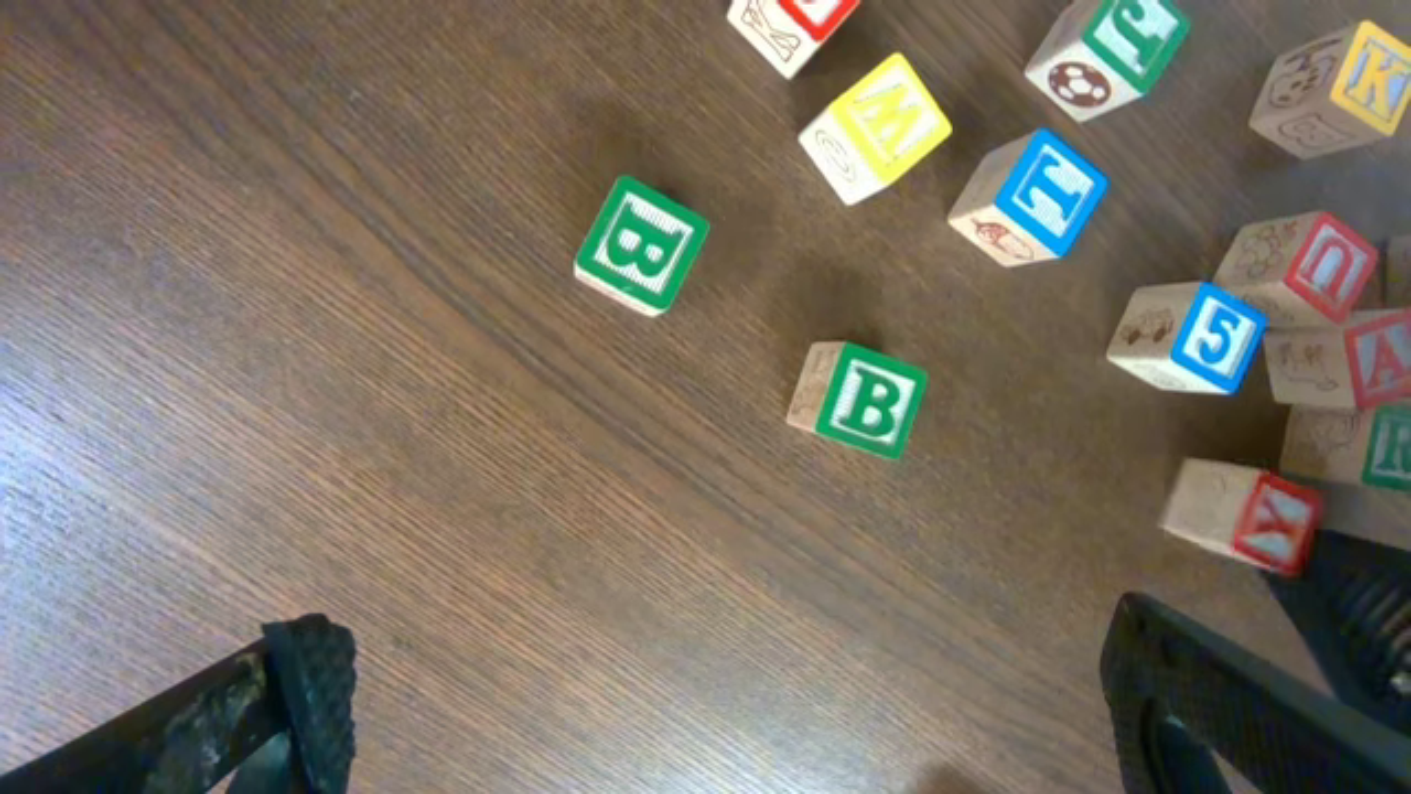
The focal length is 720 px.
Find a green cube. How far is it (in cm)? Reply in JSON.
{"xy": [649, 232], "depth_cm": 20.7}
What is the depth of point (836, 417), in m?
0.221
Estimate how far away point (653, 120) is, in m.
0.235
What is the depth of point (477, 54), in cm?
22.4
